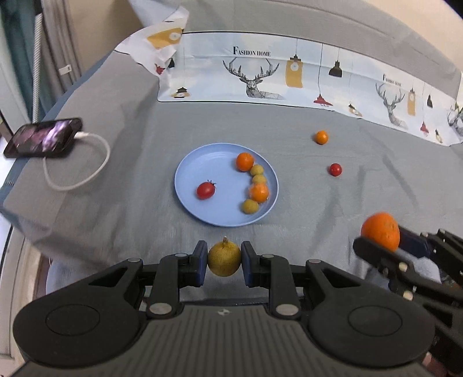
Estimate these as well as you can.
Query: With the gripper at the image centre, which of its sides is more likely to bump the grey cloth at x=129, y=212, right or left?
Result: left
Query: To tow the grey cloth at x=129, y=212 toward the nearer side edge of the picture, do you pull it right?
Result: no
